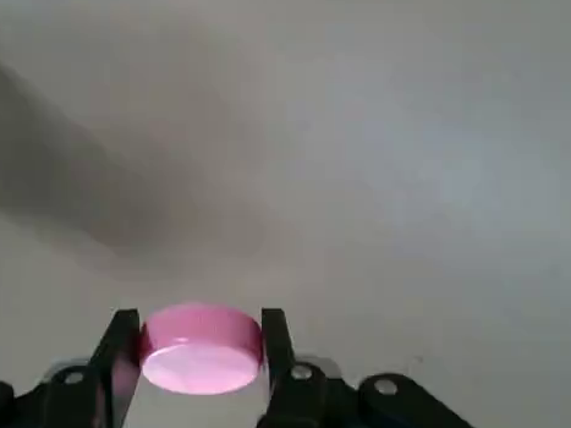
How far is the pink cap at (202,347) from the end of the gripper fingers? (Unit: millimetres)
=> 18 mm
